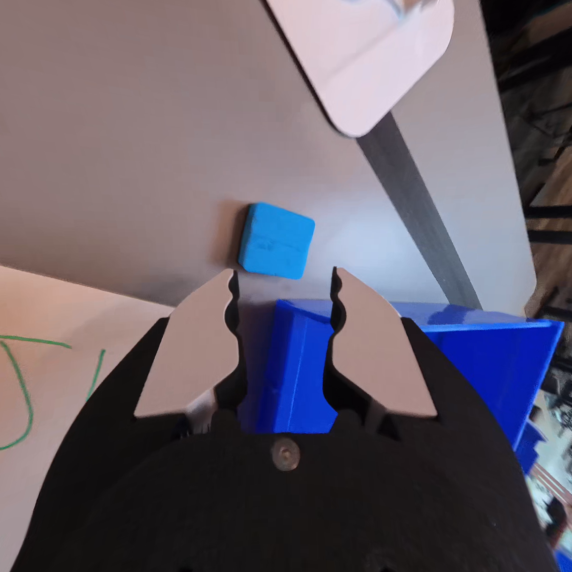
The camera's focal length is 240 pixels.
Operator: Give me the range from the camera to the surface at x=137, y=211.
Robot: 151 mm.
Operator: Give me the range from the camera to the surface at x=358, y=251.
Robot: 239 mm.
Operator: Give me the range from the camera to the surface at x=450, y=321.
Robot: 176 mm.
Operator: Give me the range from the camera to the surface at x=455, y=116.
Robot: 254 mm.
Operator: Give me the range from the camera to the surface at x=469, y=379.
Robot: 315 mm.
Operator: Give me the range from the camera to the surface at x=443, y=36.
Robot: 218 mm.
